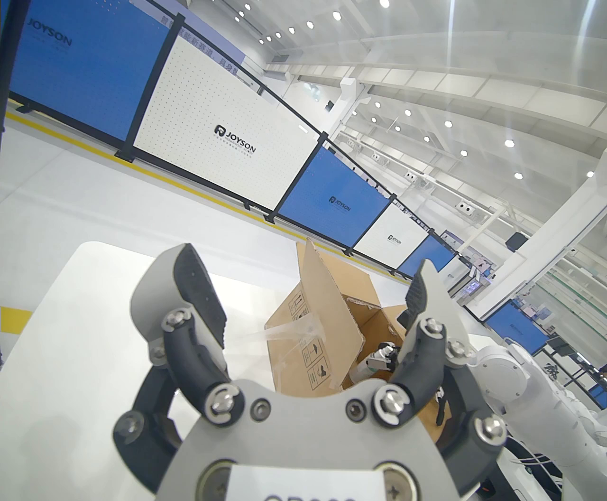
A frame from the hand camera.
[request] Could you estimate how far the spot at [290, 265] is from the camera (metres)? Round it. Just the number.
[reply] 2.3
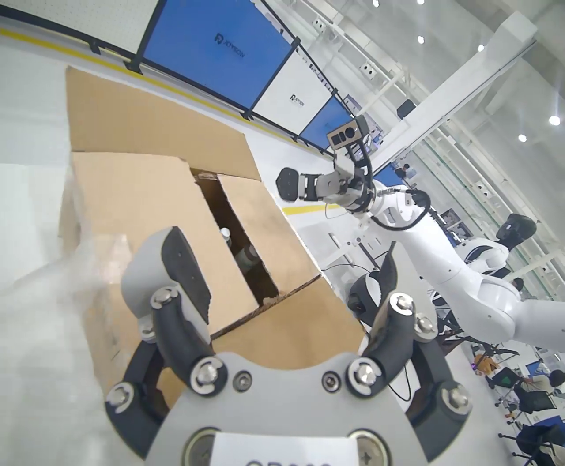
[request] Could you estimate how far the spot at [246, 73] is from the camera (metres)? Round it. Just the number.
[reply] 2.4
